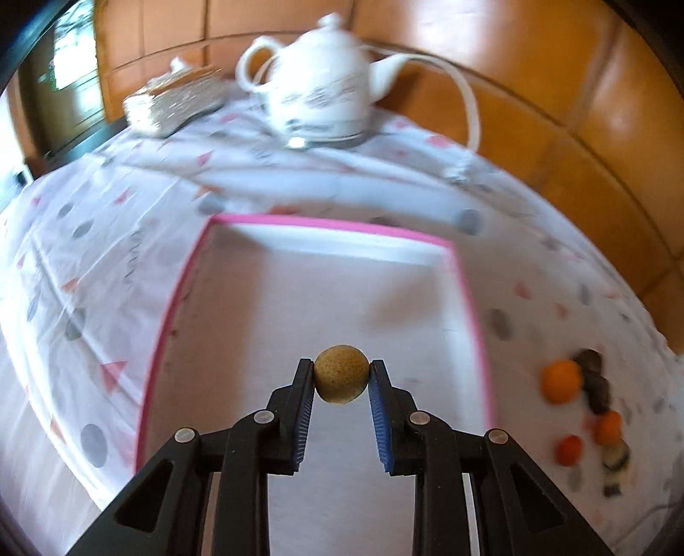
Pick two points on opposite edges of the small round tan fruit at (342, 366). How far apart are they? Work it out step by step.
True span ≈ 2.7 cm
Edges: (342, 344), (342, 404)
Span in pixels = 404 - 344 = 60 px
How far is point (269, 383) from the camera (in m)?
0.14
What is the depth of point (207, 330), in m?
0.15
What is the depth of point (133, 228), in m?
0.20
